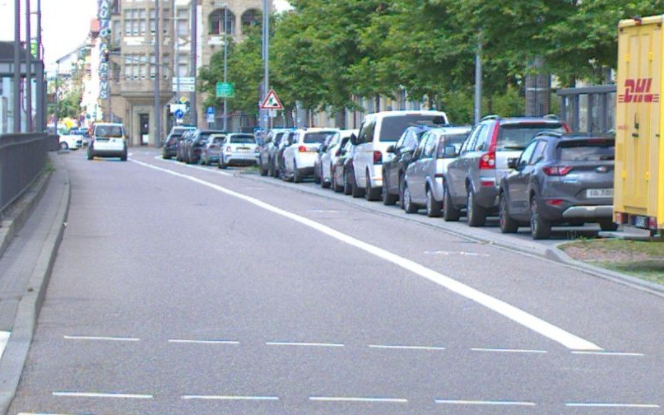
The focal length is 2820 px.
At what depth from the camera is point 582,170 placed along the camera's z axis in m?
39.3

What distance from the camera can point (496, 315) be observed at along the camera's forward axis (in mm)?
19756

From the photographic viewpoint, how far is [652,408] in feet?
45.2

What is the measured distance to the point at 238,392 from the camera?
45.9 feet

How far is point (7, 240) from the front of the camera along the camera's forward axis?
24.7 m

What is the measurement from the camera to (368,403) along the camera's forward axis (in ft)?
44.7

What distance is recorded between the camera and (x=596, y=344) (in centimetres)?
1763

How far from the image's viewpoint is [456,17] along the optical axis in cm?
7392

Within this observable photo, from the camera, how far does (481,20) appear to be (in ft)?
242
